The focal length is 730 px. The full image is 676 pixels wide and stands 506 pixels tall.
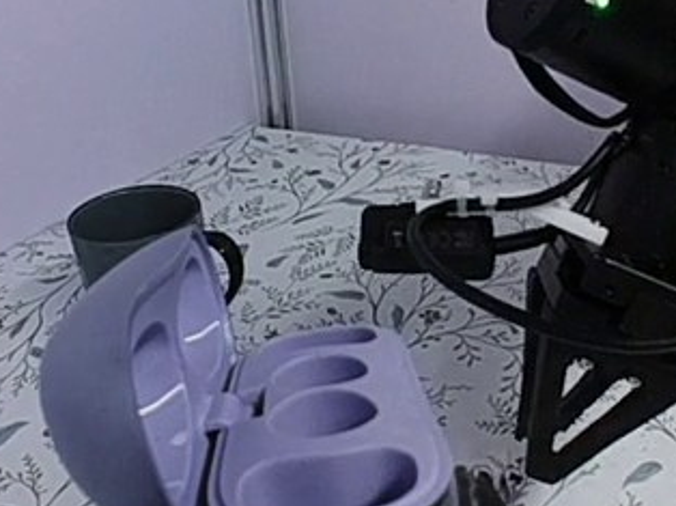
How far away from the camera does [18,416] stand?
42.2 cm

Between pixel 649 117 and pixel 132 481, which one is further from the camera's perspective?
pixel 649 117

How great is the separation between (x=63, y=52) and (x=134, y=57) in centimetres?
9.5

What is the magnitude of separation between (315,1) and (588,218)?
0.653 m

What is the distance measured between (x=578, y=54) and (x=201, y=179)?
56.7 cm

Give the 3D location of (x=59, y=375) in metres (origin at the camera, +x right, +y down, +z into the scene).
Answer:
(-0.028, 0.013, 0.072)

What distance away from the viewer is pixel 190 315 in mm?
103

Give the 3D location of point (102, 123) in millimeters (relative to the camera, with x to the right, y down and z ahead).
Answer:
(-237, -126, 703)

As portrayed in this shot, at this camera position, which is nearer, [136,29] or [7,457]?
[7,457]

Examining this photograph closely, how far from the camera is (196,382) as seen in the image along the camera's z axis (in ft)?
0.314

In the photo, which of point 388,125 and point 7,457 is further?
point 388,125

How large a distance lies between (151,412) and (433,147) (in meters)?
0.787

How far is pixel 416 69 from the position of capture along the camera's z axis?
80.8 centimetres

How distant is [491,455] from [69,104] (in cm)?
50.7

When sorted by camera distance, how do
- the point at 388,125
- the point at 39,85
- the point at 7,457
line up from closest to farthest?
the point at 7,457 < the point at 39,85 < the point at 388,125

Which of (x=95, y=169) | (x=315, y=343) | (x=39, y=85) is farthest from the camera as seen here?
(x=95, y=169)

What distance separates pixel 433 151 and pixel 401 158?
1.60 inches

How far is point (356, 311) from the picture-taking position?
1.684 feet

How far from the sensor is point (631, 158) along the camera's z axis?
10.38 inches

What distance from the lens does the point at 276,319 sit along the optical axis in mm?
510

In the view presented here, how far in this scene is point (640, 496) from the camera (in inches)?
13.09

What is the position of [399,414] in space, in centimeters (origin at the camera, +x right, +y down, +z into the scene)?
(0.7, 1.9, 8.7)

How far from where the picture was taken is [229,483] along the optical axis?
77 mm
